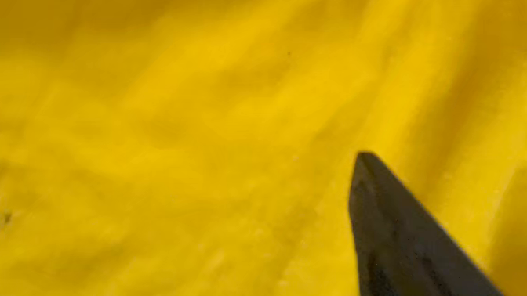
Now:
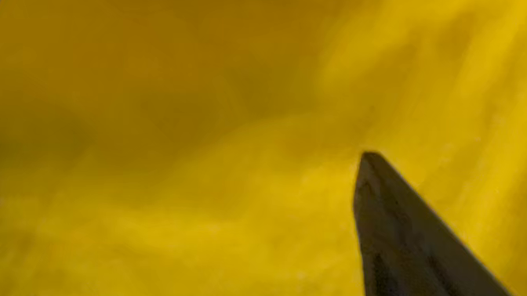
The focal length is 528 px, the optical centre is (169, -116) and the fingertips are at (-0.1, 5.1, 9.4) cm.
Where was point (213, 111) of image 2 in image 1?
[155, 57]
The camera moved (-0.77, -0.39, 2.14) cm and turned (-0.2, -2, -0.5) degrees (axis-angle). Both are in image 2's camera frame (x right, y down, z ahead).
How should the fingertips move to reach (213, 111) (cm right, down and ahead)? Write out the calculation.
Same point in image 1: (155, 57)
Lens distortion: small
With the camera's turn undone = (155, 57) rotated by (0.2, 2, 0.5) degrees = (172, 55)
Disparity in y = 55 - 111 = -56 px
Pixels from centre = 55 - (-116) = 171 px
Depth = (focal length * move down - pixels from centre * move ahead) / disparity = (528 * (-0.39) - 171 * 2.14) / (-56) = (-205.92 - 365.94) / (-56) = -571.86 / (-56) = 10.2 cm
Right of the camera ~ 0.9 cm
Down from the camera ~ 4.1 cm
From the fingertips = (right, down, depth) - fingertips = (0.9, 4.1, 10.2) - (-0.1, 5.1, 9.4) = (1.0, -1.0, 0.8) cm
Would closing now pinch that exact spot? maybe
